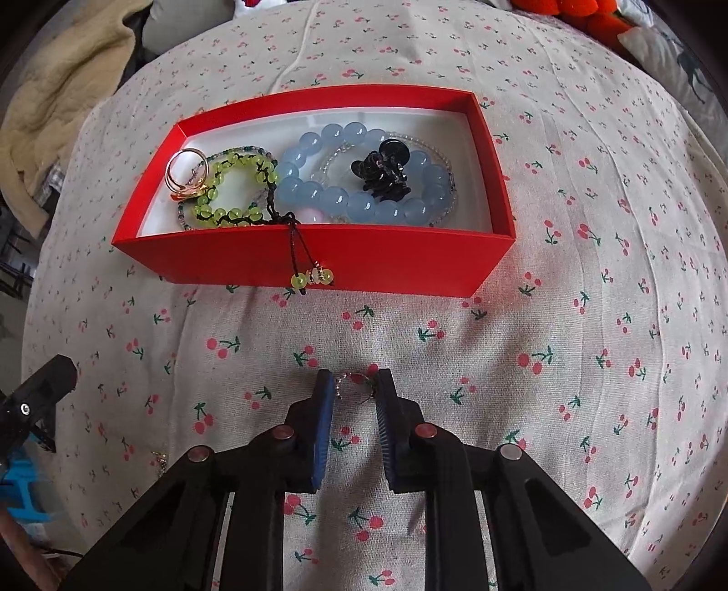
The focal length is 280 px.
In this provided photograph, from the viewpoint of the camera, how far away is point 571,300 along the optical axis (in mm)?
112

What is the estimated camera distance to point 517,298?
0.119 meters

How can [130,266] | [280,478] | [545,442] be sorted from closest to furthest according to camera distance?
[280,478] → [545,442] → [130,266]

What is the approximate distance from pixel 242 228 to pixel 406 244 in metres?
0.056

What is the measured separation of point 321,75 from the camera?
183 mm

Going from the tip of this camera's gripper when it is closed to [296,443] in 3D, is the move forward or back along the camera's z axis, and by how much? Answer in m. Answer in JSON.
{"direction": "back", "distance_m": 0.054}

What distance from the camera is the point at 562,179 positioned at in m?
0.135

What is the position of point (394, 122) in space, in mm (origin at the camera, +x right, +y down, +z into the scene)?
(20, -94, 119)

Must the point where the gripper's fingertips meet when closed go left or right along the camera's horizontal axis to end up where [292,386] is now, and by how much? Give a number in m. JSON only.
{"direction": "left", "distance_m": 0.031}

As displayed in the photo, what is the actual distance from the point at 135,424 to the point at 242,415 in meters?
0.088

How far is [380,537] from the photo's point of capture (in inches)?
3.59

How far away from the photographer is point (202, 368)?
13.2cm

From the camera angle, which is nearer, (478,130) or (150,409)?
(478,130)

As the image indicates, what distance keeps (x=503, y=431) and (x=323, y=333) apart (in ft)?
0.314

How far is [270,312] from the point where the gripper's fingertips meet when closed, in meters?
0.057

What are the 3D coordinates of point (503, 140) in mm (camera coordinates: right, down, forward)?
(103, -116, 149)

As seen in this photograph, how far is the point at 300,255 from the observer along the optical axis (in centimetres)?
9.9

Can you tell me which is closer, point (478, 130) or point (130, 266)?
point (478, 130)

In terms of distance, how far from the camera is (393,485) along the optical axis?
0.064 meters

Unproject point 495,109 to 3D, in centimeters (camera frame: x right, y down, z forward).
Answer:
(10.7, -15.1, 15.4)

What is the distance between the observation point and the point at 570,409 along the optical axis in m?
0.098

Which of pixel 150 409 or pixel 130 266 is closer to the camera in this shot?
pixel 150 409

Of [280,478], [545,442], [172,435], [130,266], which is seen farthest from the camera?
[130,266]

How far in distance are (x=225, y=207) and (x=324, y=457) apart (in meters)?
0.116

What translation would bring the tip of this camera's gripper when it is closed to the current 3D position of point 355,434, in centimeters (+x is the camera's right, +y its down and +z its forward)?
(-0.1, 2.0, -1.4)

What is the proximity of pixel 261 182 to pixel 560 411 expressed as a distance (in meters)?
0.176

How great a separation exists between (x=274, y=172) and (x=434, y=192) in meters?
0.071
